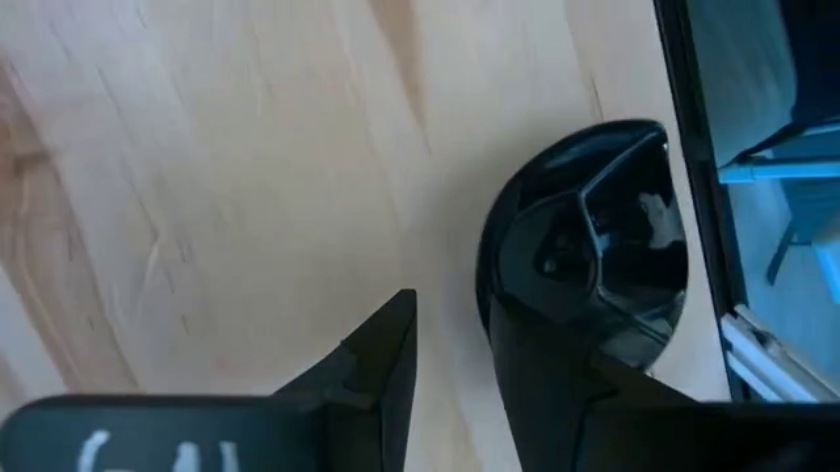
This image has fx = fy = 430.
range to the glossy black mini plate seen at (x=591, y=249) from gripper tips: 0.05 m
